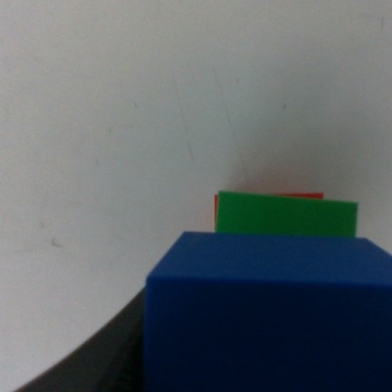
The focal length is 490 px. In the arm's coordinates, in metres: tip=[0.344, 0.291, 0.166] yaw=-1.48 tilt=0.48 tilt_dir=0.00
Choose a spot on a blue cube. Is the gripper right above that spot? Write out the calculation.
Blue cube: at (291, 317)
Where the gripper would land: (270, 331)
Error right in the picture ≈ 0.002 m
Error up in the picture ≈ 0.006 m
Picture right, in the arm's axes = (cos(yaw), sin(yaw)) = (cos(-1.48), sin(-1.48)) = (0.091, -0.996)
Picture up, in the arm's axes = (-sin(yaw), cos(yaw)) = (0.996, 0.091)
Move = error right * picture right + error up * picture up = 0.002 * (0.091, -0.996) + 0.006 * (0.996, 0.091) = (0.006, -0.001) m
Goal = tip + move = (0.344, 0.291) + (0.006, -0.001) = (0.350, 0.290) m
Length of the move = sqrt(0.006^2 + (-0.001)^2) = 0.006 m
Lined up (within 0.02 m)? 0.006 < 0.02, so yes
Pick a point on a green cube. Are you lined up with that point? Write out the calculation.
Green cube: at (285, 214)
Where the gripper would land: (270, 331)
Error right in the picture ≈ 0.011 m
Error up in the picture ≈ 0.034 m
Picture right, in the arm's axes = (cos(yaw), sin(yaw)) = (cos(-1.48), sin(-1.48)) = (0.091, -0.996)
Picture up, in the arm's axes = (-sin(yaw), cos(yaw)) = (0.996, 0.091)
Move = error right * picture right + error up * picture up = 0.011 * (0.091, -0.996) + 0.034 * (0.996, 0.091) = (0.035, -0.008) m
Goal = tip + move = (0.344, 0.291) + (0.035, -0.008) = (0.379, 0.283) m
Length of the move = sqrt(0.035^2 + (-0.008)^2) = 0.036 m
Lined up (within 0.02 m)? 0.036 >= 0.02, so no
